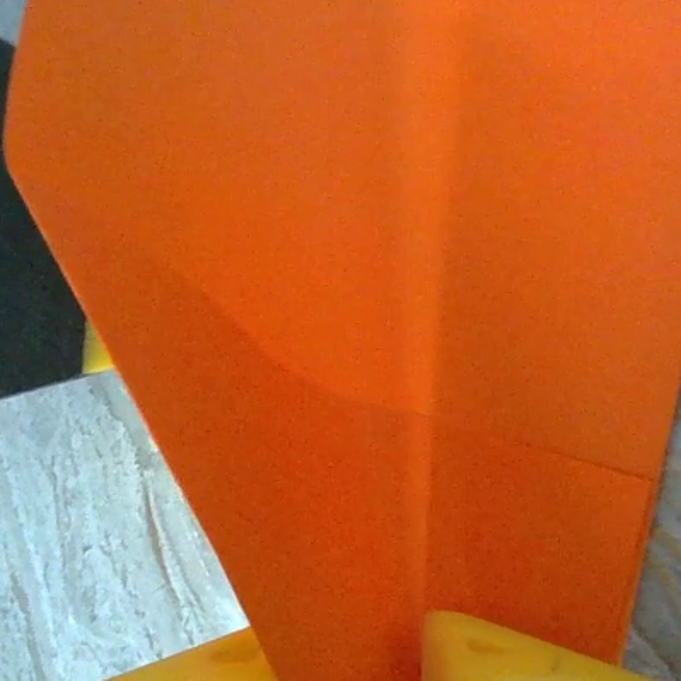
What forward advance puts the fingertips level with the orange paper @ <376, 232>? About 2.8 centimetres.
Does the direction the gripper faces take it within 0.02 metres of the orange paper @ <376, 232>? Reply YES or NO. NO.
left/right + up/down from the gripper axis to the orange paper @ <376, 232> Right 0.2 centimetres / up 5.2 centimetres.
